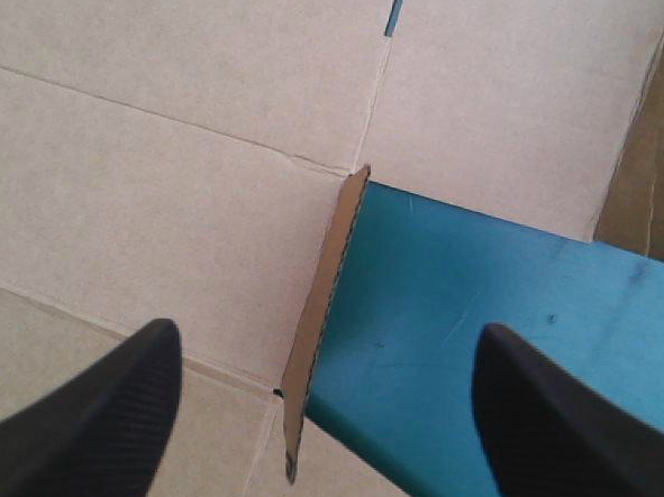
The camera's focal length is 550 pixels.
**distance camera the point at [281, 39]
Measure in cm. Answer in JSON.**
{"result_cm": 24.3}

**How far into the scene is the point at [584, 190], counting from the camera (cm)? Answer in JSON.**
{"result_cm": 22.7}

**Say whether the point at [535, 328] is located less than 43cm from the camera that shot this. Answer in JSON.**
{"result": true}

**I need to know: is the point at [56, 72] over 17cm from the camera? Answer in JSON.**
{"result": true}

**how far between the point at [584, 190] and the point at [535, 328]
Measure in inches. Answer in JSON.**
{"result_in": 2.4}

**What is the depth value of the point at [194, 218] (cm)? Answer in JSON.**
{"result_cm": 25.9}

